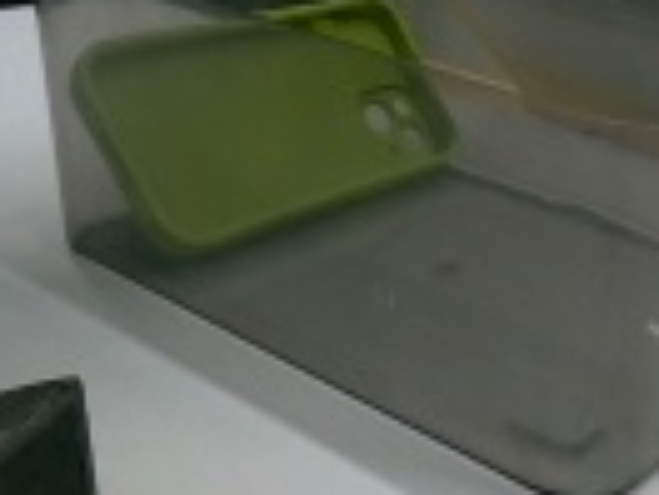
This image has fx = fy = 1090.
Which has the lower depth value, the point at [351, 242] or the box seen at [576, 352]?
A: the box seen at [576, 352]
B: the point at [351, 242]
A
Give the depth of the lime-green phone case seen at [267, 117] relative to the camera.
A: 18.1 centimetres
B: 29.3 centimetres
B
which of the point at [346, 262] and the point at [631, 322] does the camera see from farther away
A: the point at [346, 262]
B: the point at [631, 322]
A
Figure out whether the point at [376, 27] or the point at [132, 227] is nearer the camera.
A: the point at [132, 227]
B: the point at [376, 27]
A
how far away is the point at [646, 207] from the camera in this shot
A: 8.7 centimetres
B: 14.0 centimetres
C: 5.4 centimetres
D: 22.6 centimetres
D
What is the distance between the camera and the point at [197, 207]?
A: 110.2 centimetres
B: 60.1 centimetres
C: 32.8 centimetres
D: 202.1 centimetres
C
